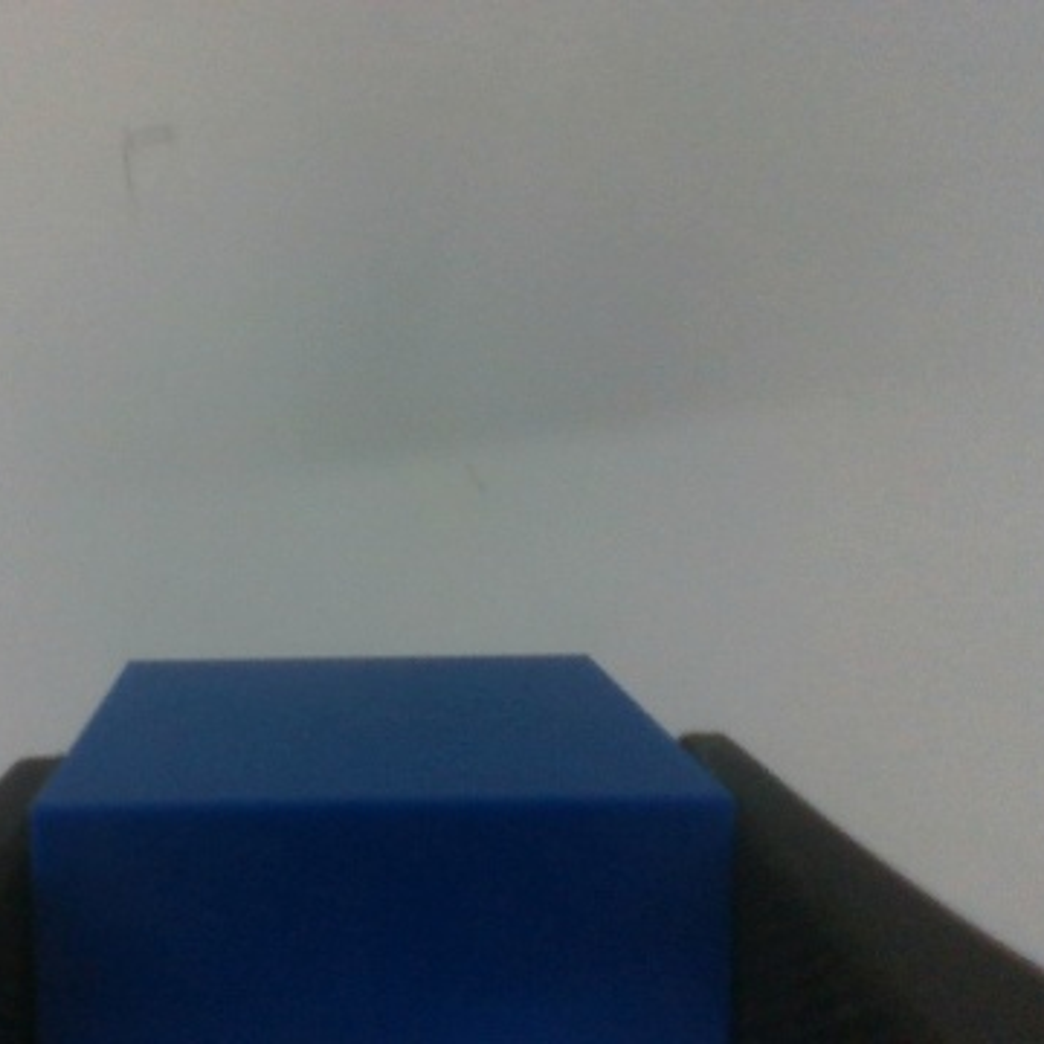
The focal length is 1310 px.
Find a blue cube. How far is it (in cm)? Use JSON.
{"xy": [375, 851], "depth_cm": 10.4}
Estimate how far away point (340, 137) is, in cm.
21.7
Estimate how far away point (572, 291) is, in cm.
22.4
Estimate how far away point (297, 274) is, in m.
0.218
